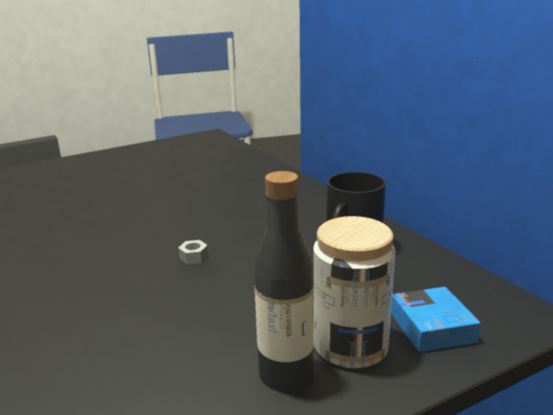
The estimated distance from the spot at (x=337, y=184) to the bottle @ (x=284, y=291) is 35.2 centimetres.
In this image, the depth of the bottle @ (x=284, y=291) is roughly 51.5 centimetres.
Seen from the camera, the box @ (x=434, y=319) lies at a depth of 63.1 centimetres.
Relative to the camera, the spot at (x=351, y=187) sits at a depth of 84.5 centimetres.
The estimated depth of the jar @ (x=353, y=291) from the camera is 55.1 centimetres.
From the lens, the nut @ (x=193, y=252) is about 80.9 centimetres away.
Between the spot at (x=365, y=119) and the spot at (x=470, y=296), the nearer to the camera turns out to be the spot at (x=470, y=296).
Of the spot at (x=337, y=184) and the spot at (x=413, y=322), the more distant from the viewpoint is the spot at (x=337, y=184).
